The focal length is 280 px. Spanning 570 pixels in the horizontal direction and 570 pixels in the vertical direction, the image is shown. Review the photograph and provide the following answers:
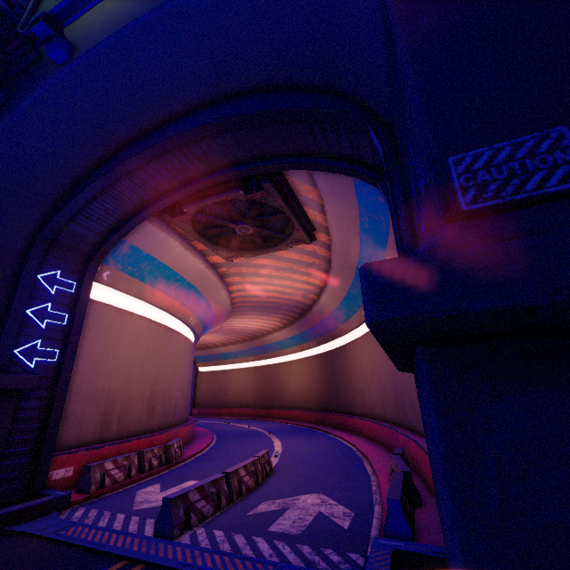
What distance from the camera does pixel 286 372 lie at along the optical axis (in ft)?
133

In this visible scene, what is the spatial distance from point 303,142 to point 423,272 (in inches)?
339

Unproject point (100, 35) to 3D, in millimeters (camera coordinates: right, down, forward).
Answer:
(-5020, -6787, 7742)

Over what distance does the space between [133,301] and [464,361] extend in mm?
17393

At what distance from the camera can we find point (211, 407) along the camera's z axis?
5041 cm

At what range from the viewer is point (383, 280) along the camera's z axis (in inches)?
73.8

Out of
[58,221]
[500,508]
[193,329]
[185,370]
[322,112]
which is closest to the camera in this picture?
[500,508]

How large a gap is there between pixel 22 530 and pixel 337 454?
13685 millimetres

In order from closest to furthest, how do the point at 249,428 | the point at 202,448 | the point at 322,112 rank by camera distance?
1. the point at 322,112
2. the point at 202,448
3. the point at 249,428

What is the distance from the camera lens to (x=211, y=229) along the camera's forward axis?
14711mm

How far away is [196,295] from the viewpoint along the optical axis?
2075 centimetres

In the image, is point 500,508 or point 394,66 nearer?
point 500,508

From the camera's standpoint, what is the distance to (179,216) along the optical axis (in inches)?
505

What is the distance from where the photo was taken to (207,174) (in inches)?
450

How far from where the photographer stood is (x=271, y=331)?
39781 millimetres

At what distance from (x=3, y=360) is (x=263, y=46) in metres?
12.4

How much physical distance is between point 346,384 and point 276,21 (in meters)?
26.4

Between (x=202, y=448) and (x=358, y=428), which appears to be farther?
(x=358, y=428)

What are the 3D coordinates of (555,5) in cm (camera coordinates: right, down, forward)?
(266, -275, 281)

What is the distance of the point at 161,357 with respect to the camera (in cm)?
1803

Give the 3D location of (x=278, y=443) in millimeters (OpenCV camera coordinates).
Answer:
(-487, 11527, 20781)

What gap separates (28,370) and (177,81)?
36.4ft
